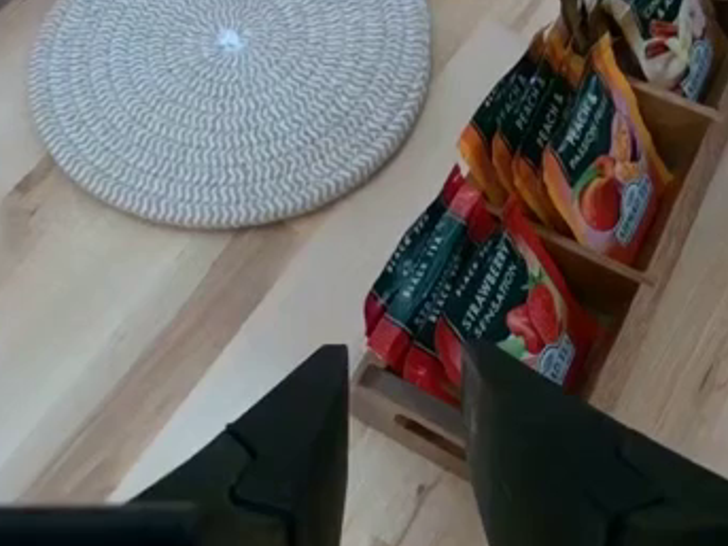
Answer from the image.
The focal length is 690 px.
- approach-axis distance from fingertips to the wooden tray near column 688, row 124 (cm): 17.0
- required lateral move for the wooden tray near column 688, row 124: right
